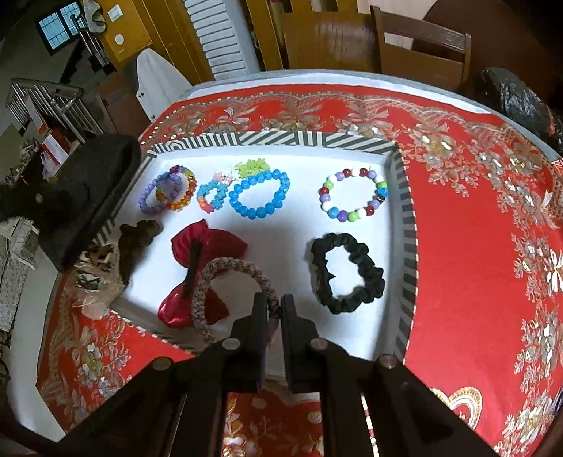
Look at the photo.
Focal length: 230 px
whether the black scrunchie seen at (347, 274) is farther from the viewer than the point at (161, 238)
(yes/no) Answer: no
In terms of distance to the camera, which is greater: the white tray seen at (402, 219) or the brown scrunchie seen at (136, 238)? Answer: brown scrunchie
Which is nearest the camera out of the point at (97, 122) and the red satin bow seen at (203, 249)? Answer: red satin bow seen at (203, 249)
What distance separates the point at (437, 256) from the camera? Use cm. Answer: 17.0
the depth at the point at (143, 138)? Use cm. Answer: 38.5
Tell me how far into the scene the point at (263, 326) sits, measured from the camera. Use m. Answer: 0.092
